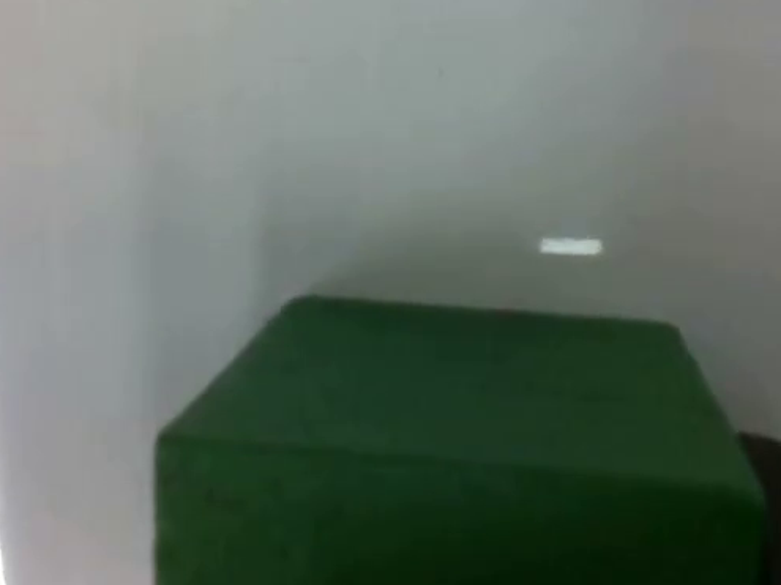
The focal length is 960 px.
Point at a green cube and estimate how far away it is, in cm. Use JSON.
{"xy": [458, 454], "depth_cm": 8.5}
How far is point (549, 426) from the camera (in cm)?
9.2
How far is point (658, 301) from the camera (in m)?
0.124
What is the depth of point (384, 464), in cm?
8.5
